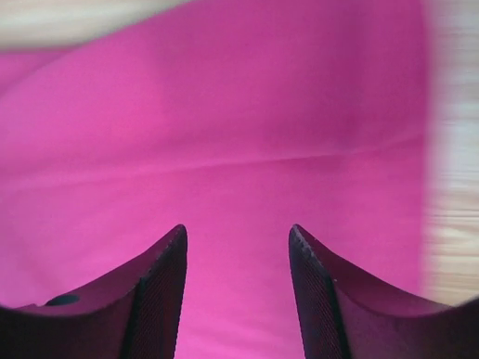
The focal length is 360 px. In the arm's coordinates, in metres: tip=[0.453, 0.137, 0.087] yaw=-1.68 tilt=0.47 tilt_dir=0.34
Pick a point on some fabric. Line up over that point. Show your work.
Fabric: at (256, 109)
Going straight down, the gripper lands at: (264, 173)
Gap right in the image ≈ -0.005 m
Gap up in the image ≈ 0.037 m
Image right, in the arm's axes = (cos(yaw), sin(yaw)) = (cos(-1.68), sin(-1.68)) = (-0.109, -0.994)
Image up, in the arm's axes = (-sin(yaw), cos(yaw)) = (0.994, -0.109)
Move = gap right × image right + gap up × image up = -0.005 × (-0.109, -0.994) + 0.037 × (0.994, -0.109) = (0.037, 0.001) m
New position = tip + move = (0.453, 0.137) + (0.037, 0.001) = (0.490, 0.138) m
Distance to move = √(0.037² + 0.001²) = 0.037 m
Lined up before moving (within 0.02 m)? 0.037 ≥ 0.02, so no
